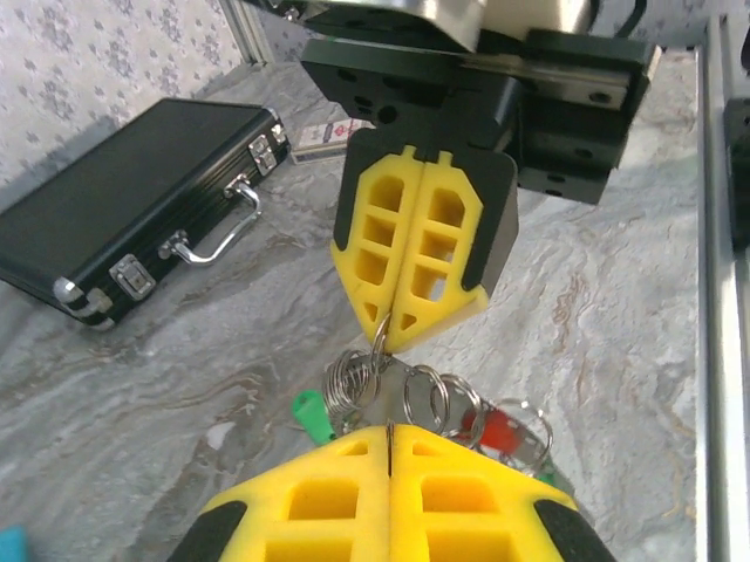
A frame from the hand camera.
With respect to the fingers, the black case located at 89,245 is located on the left.
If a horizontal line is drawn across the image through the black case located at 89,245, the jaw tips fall below it.
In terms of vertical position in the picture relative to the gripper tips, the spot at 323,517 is further down.
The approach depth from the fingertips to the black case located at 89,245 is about 30.8 cm.
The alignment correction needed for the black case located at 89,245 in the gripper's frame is 26.4 cm to the left and 7.4 cm down.
